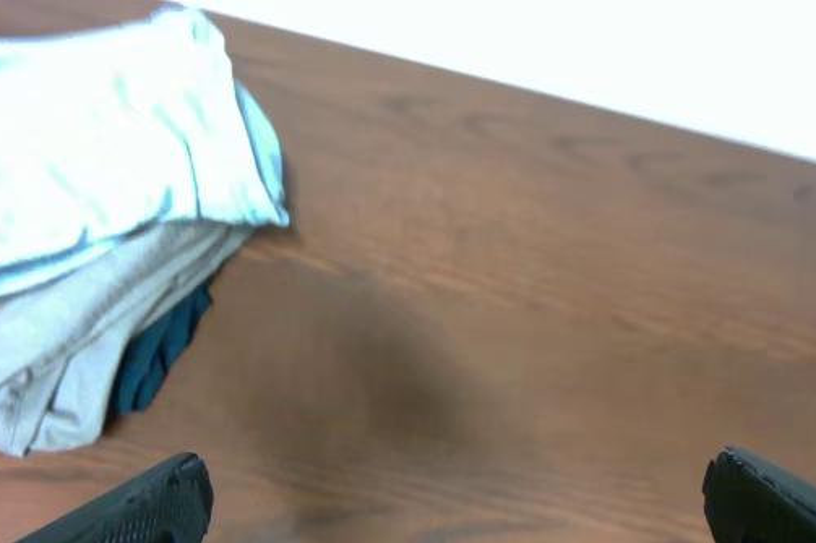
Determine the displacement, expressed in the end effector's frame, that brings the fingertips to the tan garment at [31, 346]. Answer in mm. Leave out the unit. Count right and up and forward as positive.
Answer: -245, -86, 182
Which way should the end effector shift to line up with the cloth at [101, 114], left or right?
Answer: left
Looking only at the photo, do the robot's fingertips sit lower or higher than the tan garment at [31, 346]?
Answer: Lower
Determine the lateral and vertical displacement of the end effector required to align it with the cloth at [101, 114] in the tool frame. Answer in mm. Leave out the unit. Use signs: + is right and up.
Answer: -218, 30
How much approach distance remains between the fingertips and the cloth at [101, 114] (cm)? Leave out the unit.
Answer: 26.0
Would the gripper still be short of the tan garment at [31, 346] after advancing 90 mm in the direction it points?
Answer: Yes
